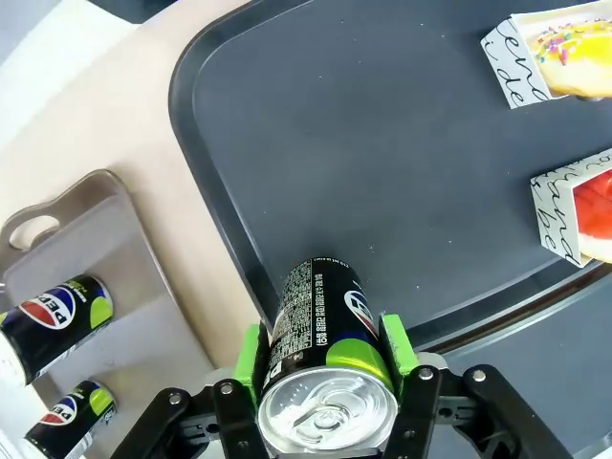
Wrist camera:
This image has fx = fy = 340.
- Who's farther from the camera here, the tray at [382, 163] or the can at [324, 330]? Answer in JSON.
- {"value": "tray"}
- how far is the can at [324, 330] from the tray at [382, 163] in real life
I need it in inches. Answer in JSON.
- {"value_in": 5.3}
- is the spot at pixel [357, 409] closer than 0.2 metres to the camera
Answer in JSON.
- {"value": true}
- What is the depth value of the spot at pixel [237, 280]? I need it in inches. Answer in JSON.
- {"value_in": 9.9}
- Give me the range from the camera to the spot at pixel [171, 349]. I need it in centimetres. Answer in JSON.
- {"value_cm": 27.3}
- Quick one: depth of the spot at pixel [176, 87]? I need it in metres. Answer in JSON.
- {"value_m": 0.213}
